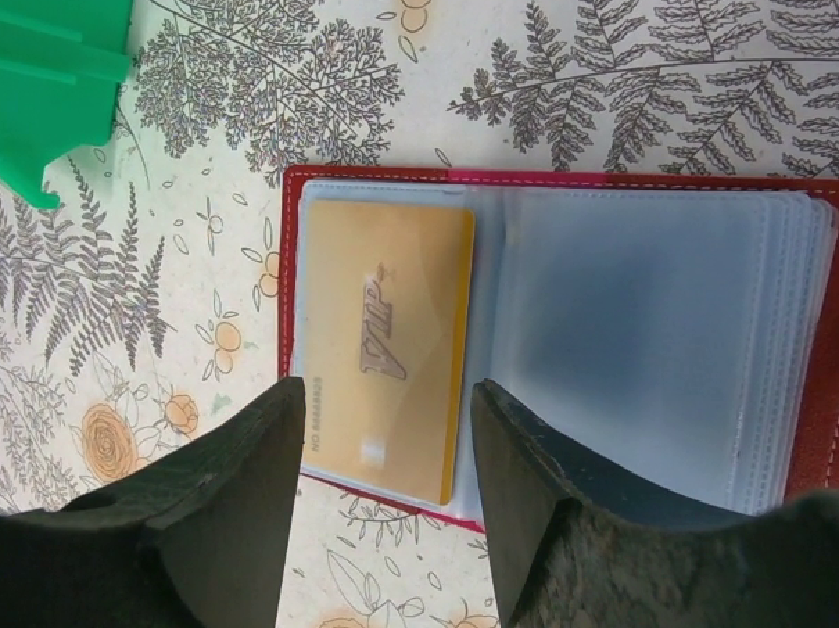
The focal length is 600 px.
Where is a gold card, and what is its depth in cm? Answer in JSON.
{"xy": [390, 250], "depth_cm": 17.2}
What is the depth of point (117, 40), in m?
0.23
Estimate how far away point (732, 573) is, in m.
0.04
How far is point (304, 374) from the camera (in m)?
0.19
